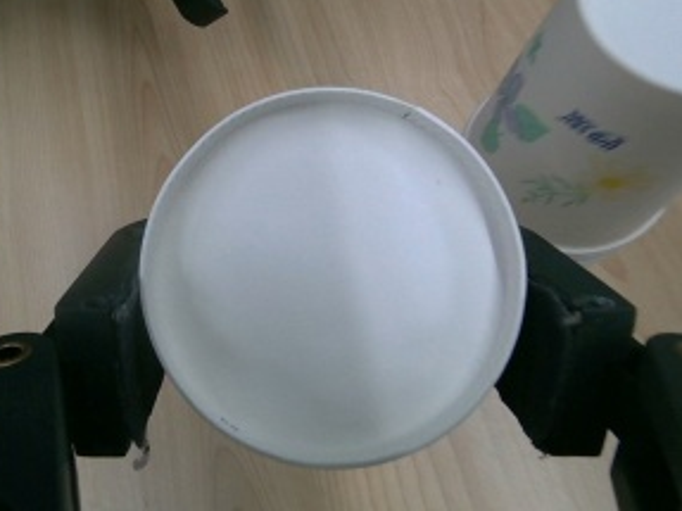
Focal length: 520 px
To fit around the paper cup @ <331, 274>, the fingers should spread 6 centimeters.
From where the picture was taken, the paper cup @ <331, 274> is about 8 centimeters away.
